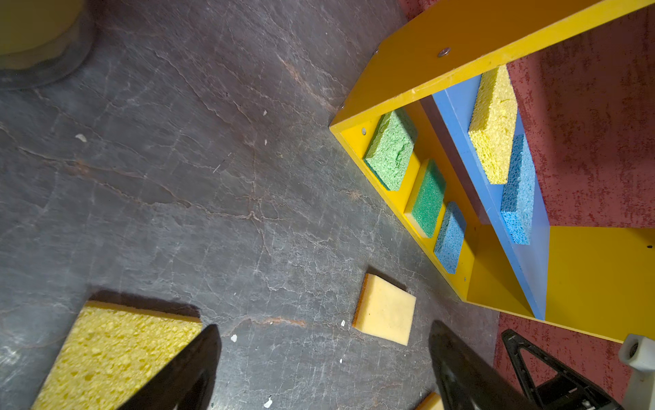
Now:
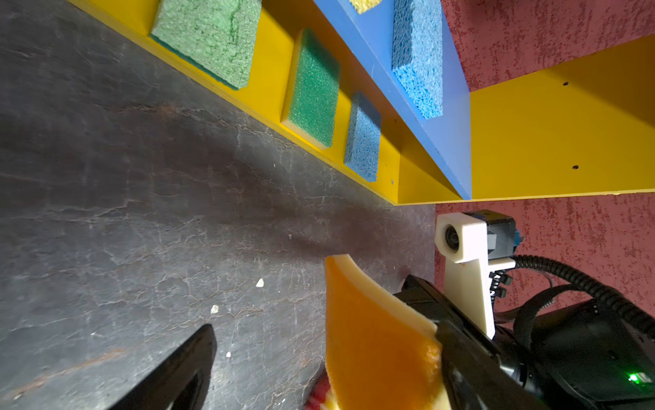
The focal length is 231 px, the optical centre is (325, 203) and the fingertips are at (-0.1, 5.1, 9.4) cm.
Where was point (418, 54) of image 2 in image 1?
[519, 207]
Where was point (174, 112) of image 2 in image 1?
[356, 196]
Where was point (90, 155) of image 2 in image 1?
[324, 211]
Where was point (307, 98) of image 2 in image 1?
[424, 202]
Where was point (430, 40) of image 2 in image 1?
[526, 196]
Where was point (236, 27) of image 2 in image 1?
[400, 158]
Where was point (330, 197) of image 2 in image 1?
[417, 274]
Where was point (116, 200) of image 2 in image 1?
[325, 236]
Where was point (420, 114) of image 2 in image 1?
[512, 239]
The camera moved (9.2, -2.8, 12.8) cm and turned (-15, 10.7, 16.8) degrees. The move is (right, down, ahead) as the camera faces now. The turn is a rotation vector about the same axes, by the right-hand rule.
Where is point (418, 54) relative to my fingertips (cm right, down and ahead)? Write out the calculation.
In image 1: (519, 207)
Lens distortion: small, but non-square pixels can throw off triangulation
Depth by eye ≈ 17.8 cm
Right of the camera ≈ 7.2 cm
Down from the camera ≈ -10.8 cm
From the fingertips = (right, down, depth) − fingertips = (7.2, -10.8, 17.8) − (-0.1, 5.1, 9.4) = (7.3, -15.9, 8.4) cm
Between the fingers? no
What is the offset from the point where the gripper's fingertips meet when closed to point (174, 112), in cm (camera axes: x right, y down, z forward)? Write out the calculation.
In image 1: (356, 196)
Lens distortion: small
Corrected for the turn = (356, 196) rotated by (15, -10.7, -16.8) degrees = (301, 132)
Disparity in x = 301 − 174 = 127 px
Pixels from centre = 301 − 325 = -24 px
Depth = (focal length × move right − pixels from centre × move ahead) / disparity = (231 × 9.2 − (-24) × 12.8) / 127 = (2125.2 − (-307.2)) / 127 = 2432.4 / 127 = 19.2 cm
Right of the camera ≈ -12.6 cm
Down from the camera ≈ -7.1 cm
From the fingertips = (right, down, depth) − fingertips = (-12.6, -7.1, 19.2) − (-0.1, 5.1, 9.4) = (-12.5, -12.2, 9.8) cm
Between the fingers? no
